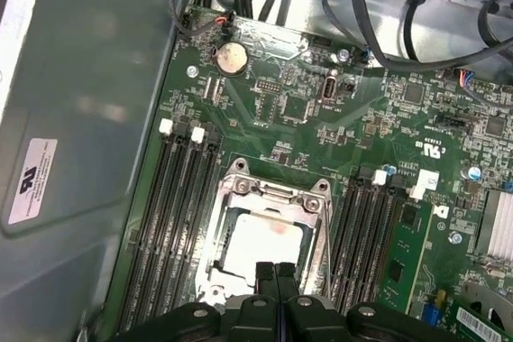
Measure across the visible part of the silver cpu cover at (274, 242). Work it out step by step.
Physical size ≈ 7.5 cm
Opposite edges: (208, 227), (322, 254)
Size in pixels = √((322 − 208)² + (254 − 227)²) = 117 px
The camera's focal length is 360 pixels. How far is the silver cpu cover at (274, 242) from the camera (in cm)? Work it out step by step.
Distance from the camera = focal length × physical size ÷ size in pixels = 360 × 7.5 ÷ 117 = 23.1 cm
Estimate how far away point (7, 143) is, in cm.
10.6
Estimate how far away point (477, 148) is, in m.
0.23
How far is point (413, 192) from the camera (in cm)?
21.3
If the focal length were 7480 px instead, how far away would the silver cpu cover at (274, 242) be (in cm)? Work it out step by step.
Distance from the camera = focal length × physical size ÷ size in pixels = 7480 × 7.5 ÷ 117 = 479.5 cm
